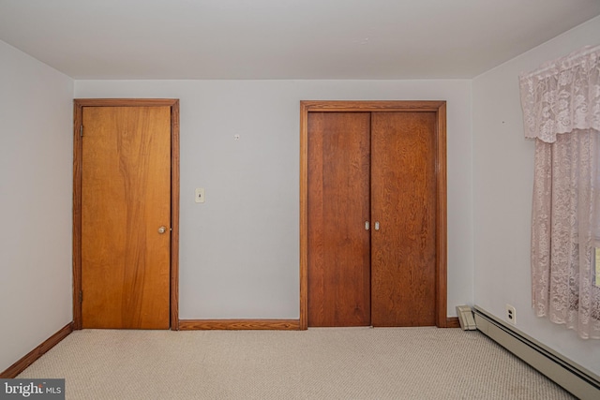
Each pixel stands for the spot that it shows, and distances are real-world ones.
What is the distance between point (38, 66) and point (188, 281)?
6.77ft

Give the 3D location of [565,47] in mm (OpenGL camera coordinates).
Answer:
(1670, 960, -2057)

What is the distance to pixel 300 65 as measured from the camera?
8.54 feet

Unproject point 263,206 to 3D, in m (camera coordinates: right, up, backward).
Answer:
(-0.33, -0.06, -2.99)

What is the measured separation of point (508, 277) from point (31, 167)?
3.73 metres

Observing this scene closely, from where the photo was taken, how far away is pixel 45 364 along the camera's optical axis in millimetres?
2363

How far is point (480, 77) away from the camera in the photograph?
2.88 metres

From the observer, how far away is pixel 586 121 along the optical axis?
1827 mm

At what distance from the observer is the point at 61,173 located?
275cm

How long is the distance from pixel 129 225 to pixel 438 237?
9.11 ft

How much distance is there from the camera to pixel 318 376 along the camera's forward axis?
2242mm

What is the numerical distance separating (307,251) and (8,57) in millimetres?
2593

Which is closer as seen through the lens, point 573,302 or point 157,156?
point 573,302

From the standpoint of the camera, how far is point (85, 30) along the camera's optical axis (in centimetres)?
201

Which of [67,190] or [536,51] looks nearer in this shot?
[536,51]

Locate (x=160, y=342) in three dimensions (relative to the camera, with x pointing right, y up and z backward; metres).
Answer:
(-1.16, -1.18, -2.72)

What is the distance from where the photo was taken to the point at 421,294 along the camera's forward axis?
3.01m

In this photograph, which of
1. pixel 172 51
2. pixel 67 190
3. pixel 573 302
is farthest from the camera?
pixel 67 190

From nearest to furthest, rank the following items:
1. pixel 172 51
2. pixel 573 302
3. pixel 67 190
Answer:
pixel 573 302
pixel 172 51
pixel 67 190

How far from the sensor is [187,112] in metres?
2.96

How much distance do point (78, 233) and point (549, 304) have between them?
12.1ft

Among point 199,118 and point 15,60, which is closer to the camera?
point 15,60

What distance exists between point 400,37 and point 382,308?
2.23m
